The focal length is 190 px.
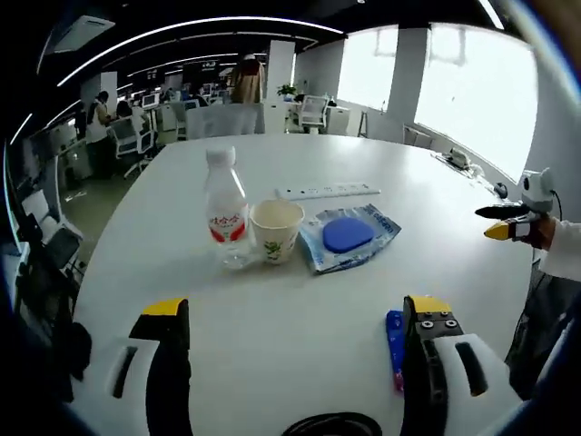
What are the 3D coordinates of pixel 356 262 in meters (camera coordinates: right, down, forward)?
(0.099, 0.077, 0.298)

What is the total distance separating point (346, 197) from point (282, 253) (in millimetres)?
268

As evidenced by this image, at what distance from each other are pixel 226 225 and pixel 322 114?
3.36m

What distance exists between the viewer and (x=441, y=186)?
2.155 feet

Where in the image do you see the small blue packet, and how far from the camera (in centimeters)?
(394,341), 19.1 centimeters

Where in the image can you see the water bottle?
(226, 211)

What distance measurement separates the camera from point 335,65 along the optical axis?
3.53m

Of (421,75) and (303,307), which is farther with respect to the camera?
(421,75)

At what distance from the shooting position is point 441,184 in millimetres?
669

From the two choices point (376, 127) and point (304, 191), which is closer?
point (304, 191)

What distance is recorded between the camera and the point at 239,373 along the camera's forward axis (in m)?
0.15

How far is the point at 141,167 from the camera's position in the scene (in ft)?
6.95

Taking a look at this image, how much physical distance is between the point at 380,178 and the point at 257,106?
0.77 m

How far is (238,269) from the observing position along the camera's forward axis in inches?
10.86

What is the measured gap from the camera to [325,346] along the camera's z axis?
0.19m

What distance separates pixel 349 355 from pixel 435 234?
1.213 feet

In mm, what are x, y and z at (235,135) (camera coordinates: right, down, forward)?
(-297, -394, 853)

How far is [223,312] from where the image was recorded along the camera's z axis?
0.711 ft
